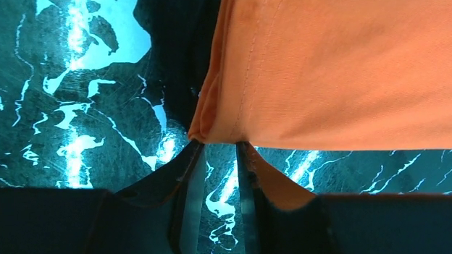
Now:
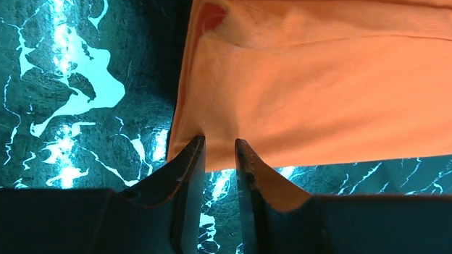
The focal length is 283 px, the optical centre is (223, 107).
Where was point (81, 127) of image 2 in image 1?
[99, 85]
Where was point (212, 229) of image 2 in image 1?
[231, 221]
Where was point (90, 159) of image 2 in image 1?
[106, 126]
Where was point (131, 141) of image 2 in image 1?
[153, 107]
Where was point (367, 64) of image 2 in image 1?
[424, 26]
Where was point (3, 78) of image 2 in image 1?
[17, 17]
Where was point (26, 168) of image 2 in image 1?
[36, 132]
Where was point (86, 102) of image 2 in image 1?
[107, 54]
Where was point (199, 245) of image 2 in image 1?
[216, 239]
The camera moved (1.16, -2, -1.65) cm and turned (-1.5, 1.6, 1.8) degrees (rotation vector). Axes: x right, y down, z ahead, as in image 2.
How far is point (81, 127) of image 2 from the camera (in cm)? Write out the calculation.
Match in image 1: (99, 85)
Lens distortion: small
Without the rotation = (99, 85) rotated by (1.5, -1.6, -1.8) degrees = (88, 81)
Disparity in y = 81 - 127 = -46 px
Pixels from centre = 81 - 107 = -26 px
Depth = (focal length * move down - pixels from centre * move ahead) / disparity = (283 * (-2) - (-26) * (-1.65)) / (-46) = (-566 - 42.9) / (-46) = -608.9 / (-46) = 13.2 cm
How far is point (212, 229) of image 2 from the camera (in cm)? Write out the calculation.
Match in image 1: (231, 221)
Lens distortion: small
Without the rotation = (231, 221) rotated by (1.5, -1.6, -1.8) degrees = (226, 212)
Disparity in y = 212 - 229 = -17 px
Pixels from centre = 212 - 107 = 105 px
Depth = (focal length * move down - pixels from centre * move ahead) / disparity = (283 * (-2) - 105 * (-1.65)) / (-17) = (-566 - (-173.25)) / (-17) = -392.75 / (-17) = 23.1 cm
